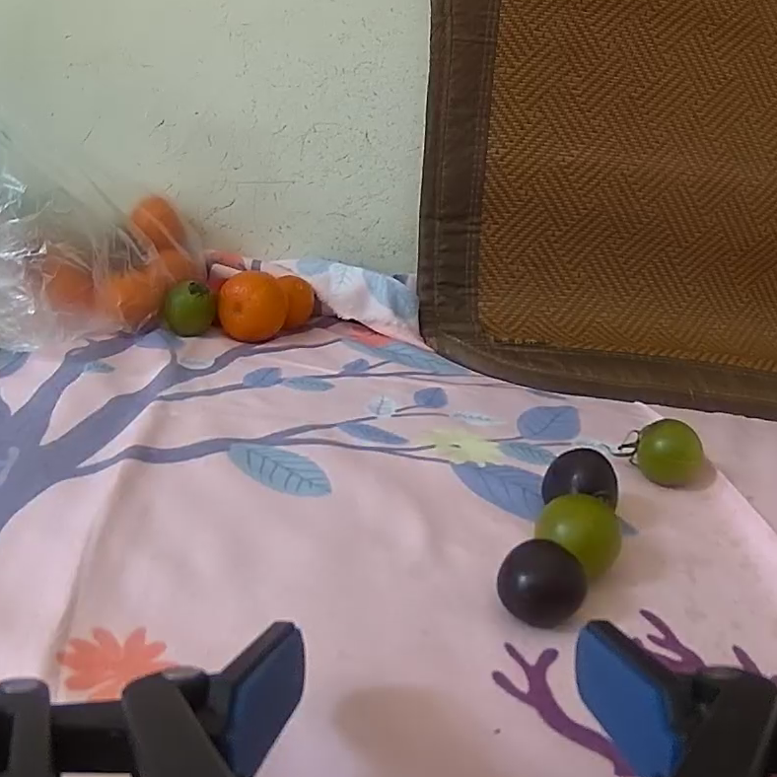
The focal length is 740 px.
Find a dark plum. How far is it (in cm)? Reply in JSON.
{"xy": [539, 583], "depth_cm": 20.4}
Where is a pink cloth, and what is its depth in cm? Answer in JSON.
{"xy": [237, 538], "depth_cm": 22.2}
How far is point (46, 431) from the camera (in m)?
0.254
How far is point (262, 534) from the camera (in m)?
0.226
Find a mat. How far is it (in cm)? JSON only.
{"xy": [690, 154], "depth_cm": 41.5}
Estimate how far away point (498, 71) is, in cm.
38.8
